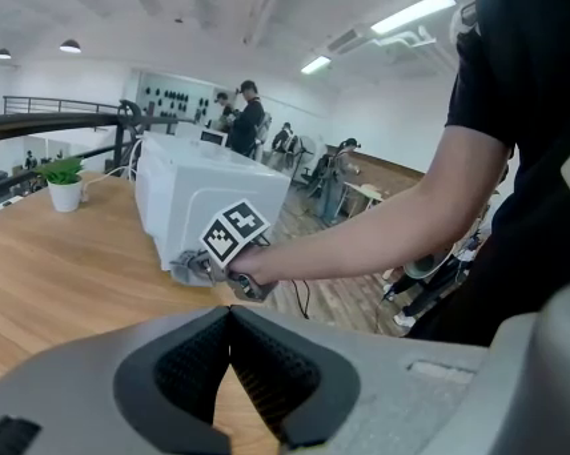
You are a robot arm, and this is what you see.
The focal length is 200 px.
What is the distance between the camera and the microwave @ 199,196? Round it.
0.4m.
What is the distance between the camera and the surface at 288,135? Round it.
4.7m.
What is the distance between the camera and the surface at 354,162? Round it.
4.4m.
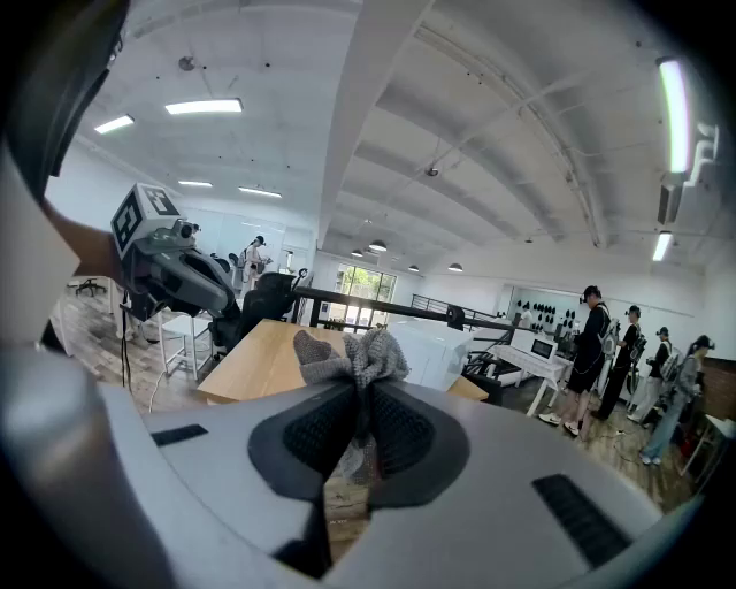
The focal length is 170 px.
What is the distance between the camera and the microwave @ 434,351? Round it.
0.6m.
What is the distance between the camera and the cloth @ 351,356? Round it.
0.1m.
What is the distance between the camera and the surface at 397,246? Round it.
6.6m.
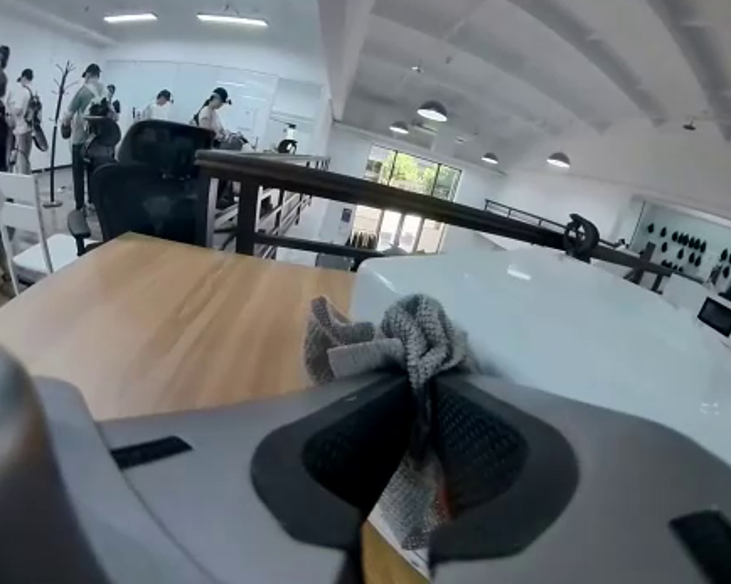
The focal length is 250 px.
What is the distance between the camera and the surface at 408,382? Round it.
0.1m.
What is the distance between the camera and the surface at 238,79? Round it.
4.0m.
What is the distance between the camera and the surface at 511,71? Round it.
3.0m.
